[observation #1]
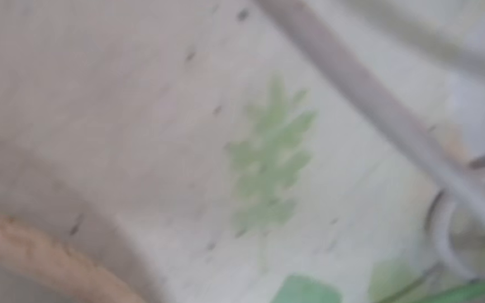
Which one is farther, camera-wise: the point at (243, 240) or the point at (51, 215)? The point at (243, 240).
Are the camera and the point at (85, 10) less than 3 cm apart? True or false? False.
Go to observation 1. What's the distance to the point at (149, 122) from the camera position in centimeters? Around 7.2 cm.
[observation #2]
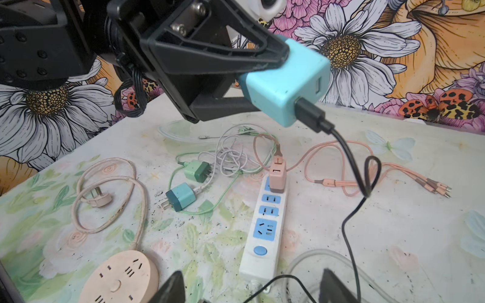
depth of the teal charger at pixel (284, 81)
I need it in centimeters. Around 11.8 cm.
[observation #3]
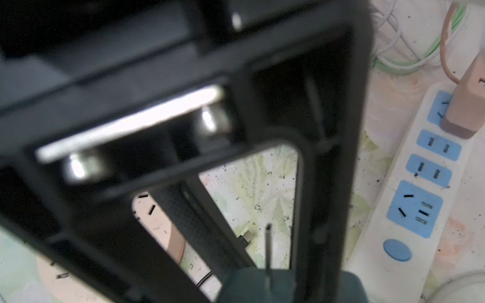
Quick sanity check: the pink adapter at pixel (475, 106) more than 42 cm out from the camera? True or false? False.
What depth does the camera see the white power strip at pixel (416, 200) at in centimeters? Around 21.5 cm.
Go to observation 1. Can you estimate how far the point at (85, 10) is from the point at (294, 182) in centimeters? Around 6.1 cm.
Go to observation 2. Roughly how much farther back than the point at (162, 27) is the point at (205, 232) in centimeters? Around 23.7 cm.
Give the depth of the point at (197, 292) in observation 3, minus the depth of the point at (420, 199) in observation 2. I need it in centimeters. -29.0 cm.
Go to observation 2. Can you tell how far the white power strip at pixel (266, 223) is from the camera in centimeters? Around 33.1 cm.
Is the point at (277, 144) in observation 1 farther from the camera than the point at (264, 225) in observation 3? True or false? False.
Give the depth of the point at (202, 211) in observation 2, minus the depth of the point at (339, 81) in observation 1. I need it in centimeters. 30.2 cm.
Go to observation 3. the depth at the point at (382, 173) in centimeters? Around 26.1 cm.
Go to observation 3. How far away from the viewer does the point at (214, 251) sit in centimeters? Around 9.8 cm.
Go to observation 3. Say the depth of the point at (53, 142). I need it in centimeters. Around 4.8 cm.
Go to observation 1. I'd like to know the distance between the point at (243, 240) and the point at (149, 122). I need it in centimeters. Around 4.0 cm.
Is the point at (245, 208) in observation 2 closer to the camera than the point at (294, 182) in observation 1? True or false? False.
